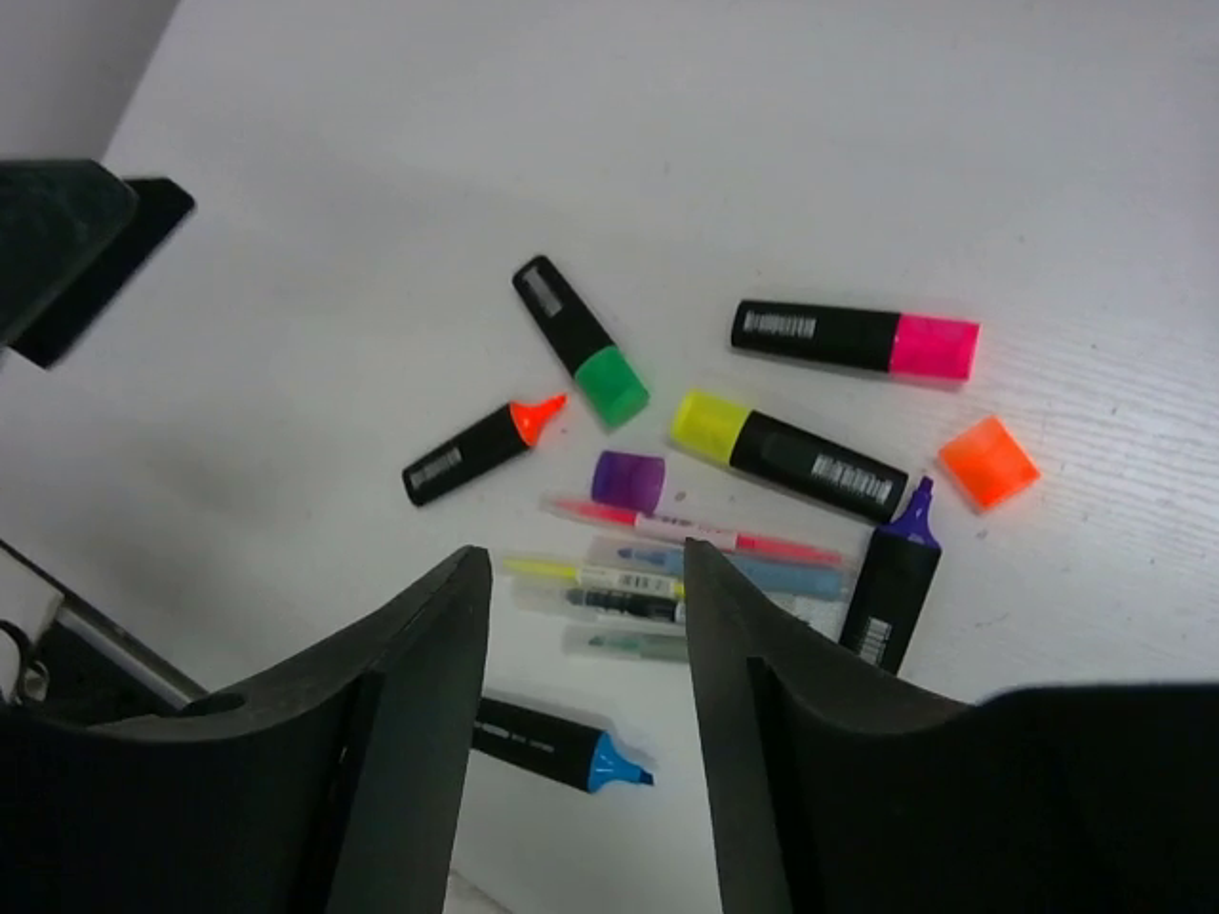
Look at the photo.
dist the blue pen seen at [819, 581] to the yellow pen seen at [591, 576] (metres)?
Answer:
0.106 metres
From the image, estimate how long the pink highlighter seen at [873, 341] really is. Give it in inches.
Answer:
4.1 inches
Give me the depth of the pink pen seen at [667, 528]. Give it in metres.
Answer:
0.350 metres
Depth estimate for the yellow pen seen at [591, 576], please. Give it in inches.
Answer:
14.1 inches
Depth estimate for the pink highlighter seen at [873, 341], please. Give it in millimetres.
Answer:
322 millimetres
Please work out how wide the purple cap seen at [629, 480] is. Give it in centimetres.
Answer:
3.2 centimetres
